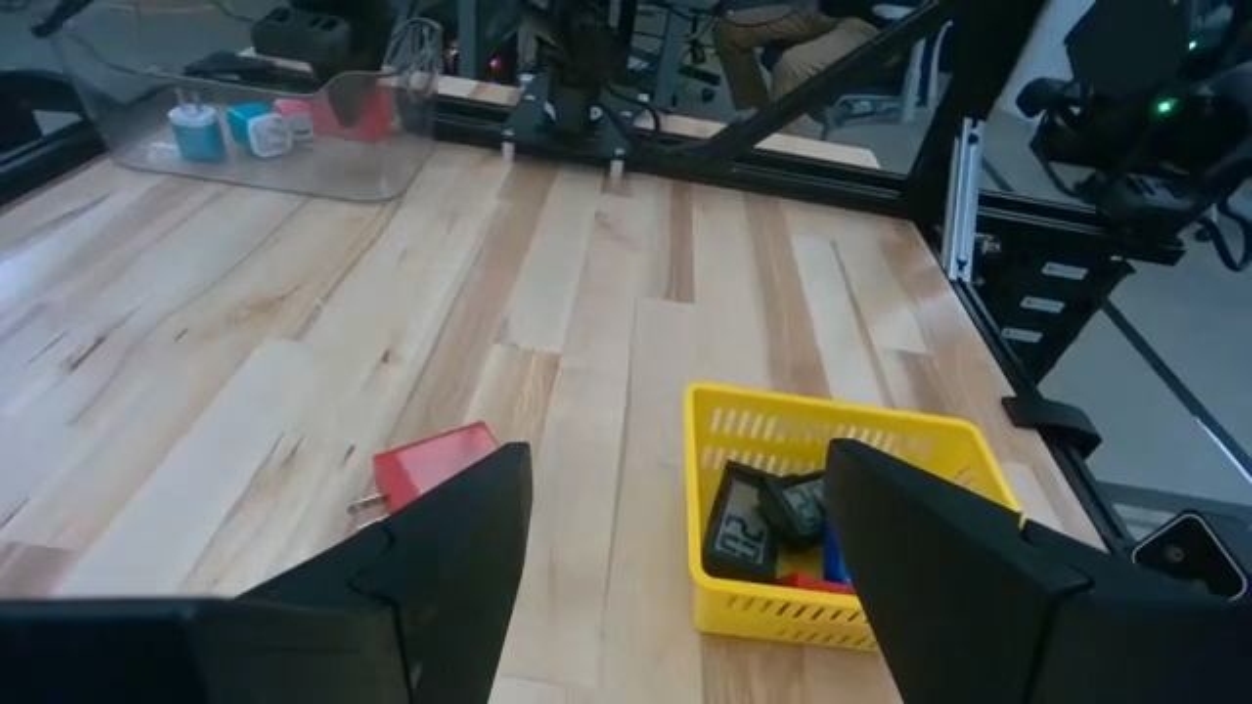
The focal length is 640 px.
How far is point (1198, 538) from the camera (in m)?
0.302
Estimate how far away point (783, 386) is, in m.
0.421
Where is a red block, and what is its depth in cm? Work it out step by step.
Position in the image: (419, 466)
Opposite edges: (378, 486), (490, 430)
Apparent span = √((490 − 378)² + (486 − 430)²) = 125 px
True span ≈ 5.7 cm
Depth = focal length × true span ÷ apparent span = 640 × 5.7 ÷ 125 = 29.2 cm
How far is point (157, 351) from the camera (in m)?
0.360
